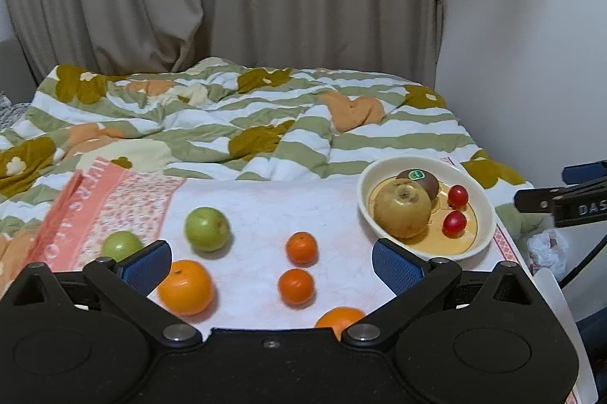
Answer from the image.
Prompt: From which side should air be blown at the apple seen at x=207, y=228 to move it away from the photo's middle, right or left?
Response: right

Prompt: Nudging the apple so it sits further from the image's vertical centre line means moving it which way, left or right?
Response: left

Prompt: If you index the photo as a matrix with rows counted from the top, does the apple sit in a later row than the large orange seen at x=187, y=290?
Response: no

